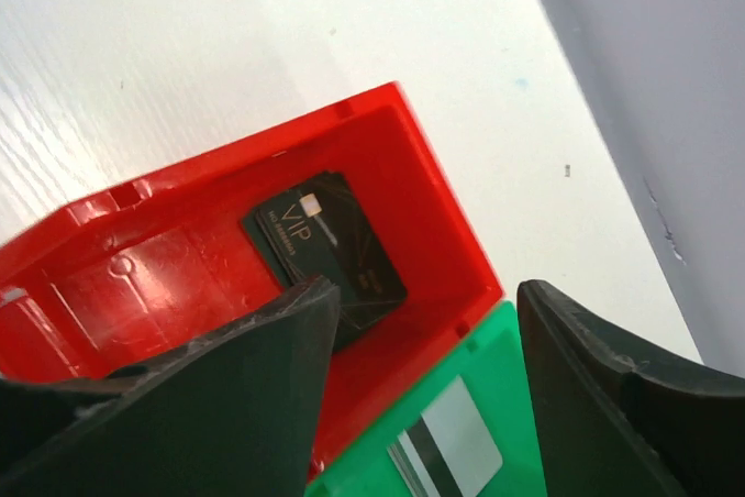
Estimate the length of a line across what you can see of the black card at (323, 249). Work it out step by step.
True size ~ 8.6 cm
Edge pixels: (286, 191), (371, 326)
Size in the image = sqrt((371 - 286)**2 + (326 - 191)**2) = 160 px
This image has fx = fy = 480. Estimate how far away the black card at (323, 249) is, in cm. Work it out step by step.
Depth = focal length * true size / size in the image = 480 * 8.6 / 160 = 25.8 cm
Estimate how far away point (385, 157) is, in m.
0.237
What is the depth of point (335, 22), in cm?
30.5
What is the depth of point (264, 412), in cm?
9.8
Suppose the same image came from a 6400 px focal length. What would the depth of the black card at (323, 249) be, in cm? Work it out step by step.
Depth = focal length * true size / size in the image = 6400 * 8.6 / 160 = 344.0 cm
